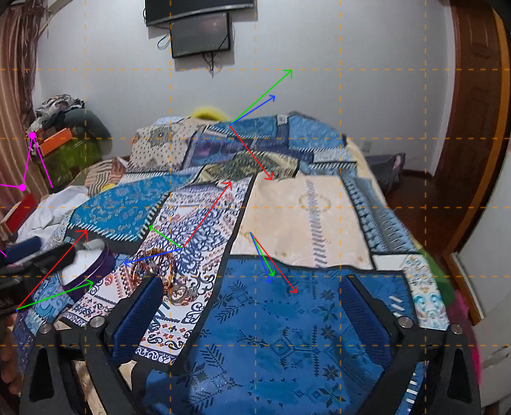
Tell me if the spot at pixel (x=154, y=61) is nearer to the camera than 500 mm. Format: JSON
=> {"answer": false}
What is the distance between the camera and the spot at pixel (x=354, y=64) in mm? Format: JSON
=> {"answer_mm": 1144}
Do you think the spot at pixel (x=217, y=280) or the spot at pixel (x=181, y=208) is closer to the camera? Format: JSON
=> {"answer": "spot at pixel (x=217, y=280)"}
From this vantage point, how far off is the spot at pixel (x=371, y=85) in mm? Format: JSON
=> {"answer_mm": 1225}
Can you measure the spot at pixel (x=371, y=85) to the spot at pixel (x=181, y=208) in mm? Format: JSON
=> {"answer_mm": 1603}
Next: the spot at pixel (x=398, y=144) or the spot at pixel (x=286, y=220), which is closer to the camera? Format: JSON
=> {"answer": "spot at pixel (x=286, y=220)"}
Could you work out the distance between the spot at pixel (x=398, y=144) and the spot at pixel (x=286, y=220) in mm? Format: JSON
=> {"answer_mm": 1785}
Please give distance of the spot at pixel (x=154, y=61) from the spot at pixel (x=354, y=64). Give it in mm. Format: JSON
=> {"answer_mm": 1407}
